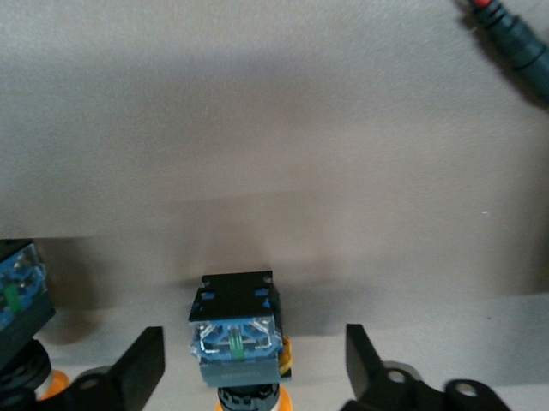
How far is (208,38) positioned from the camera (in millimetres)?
107

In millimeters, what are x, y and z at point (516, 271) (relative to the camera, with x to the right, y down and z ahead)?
(112, 29, 154)

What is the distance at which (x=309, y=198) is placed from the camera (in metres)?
0.13

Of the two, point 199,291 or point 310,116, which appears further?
point 199,291

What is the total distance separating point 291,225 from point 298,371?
92mm

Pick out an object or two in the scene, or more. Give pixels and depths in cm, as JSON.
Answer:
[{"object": "yellow-capped button", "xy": [238, 338], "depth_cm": 13.0}]

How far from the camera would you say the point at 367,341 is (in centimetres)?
13.4

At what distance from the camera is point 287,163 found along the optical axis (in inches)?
5.00

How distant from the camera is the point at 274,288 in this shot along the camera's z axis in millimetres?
144

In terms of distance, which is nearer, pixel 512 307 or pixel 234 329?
pixel 234 329

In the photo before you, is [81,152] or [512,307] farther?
[512,307]

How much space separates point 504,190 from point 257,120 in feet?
0.34

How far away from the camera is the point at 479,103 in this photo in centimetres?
11.9

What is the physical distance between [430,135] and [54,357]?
8.11 inches

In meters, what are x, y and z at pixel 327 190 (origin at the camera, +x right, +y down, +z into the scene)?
(0.020, -0.007, 0.133)

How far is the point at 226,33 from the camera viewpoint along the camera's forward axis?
0.348 ft

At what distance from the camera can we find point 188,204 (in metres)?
0.13

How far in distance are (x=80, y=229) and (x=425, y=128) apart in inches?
5.60
